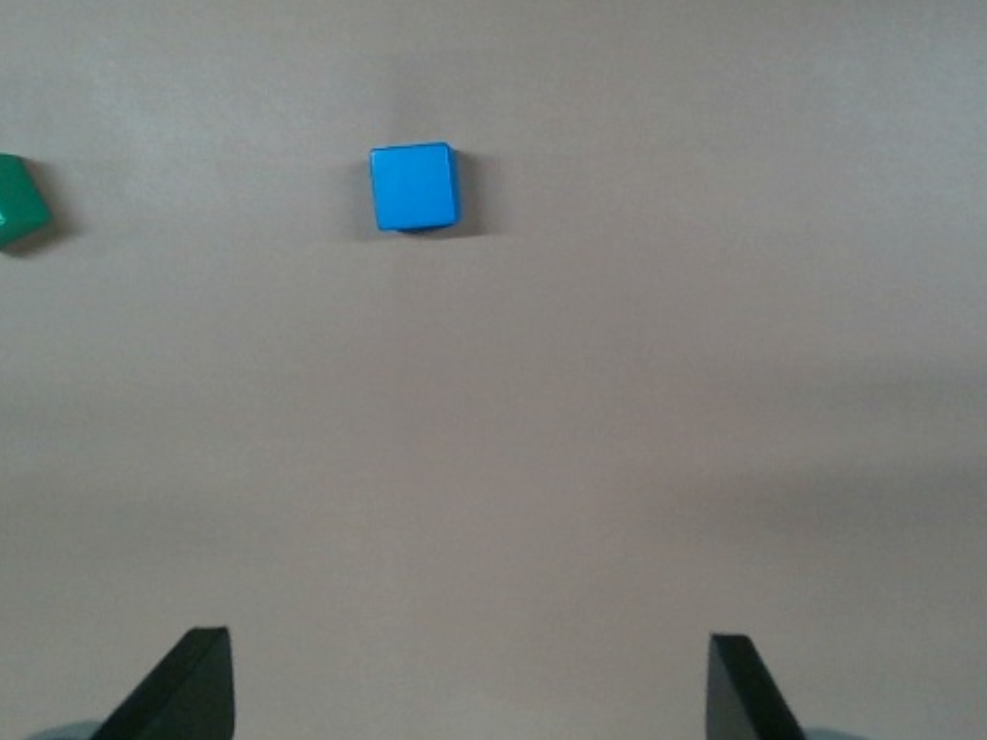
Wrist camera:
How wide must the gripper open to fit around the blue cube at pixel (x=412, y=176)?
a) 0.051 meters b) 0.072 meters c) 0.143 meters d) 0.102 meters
a)
